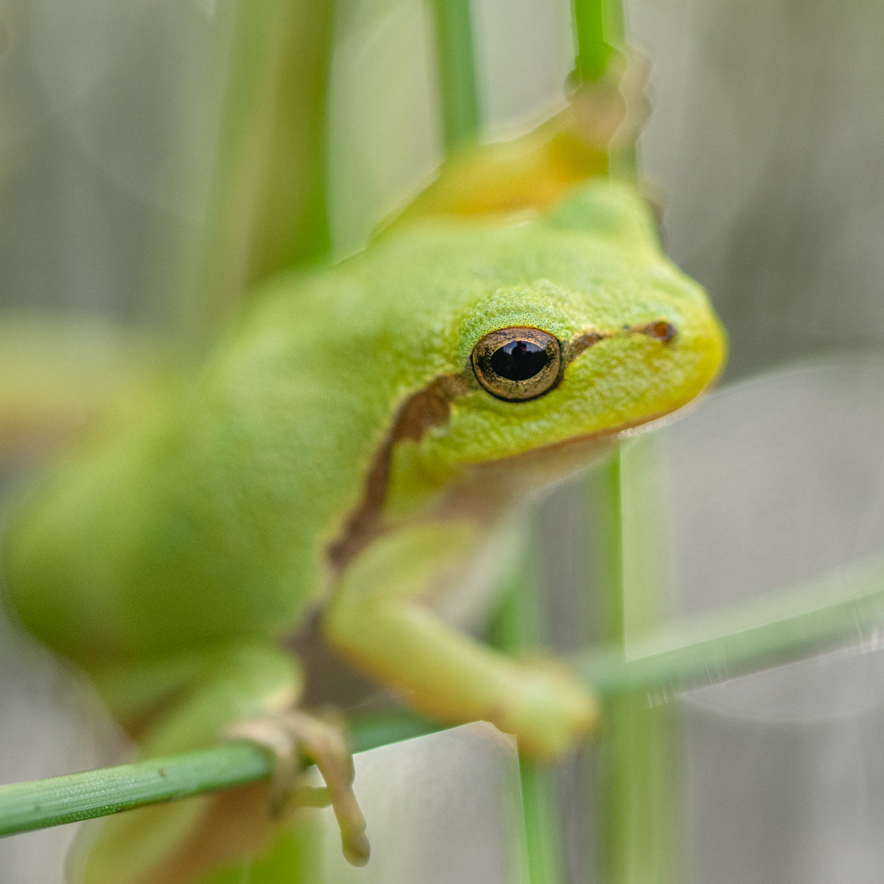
what is distance of the green tree frog at 354,495 to the camera
A. 18 inches B. 9 inches C. 37 inches D. 5 inches
D. 5 inches
From this vantage point, how far off is the surface at 217,439? Round it.
4 inches
Estimate the distance between the camera and the surface at 637,286.
A. 3 inches B. 4 inches
B. 4 inches
